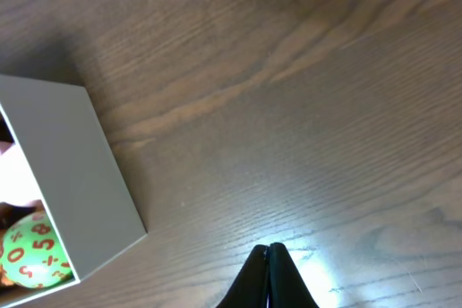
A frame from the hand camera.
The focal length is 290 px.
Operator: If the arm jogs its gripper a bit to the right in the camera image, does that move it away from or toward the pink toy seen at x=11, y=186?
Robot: away from
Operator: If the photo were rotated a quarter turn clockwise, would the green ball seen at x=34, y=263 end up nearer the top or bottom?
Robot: top
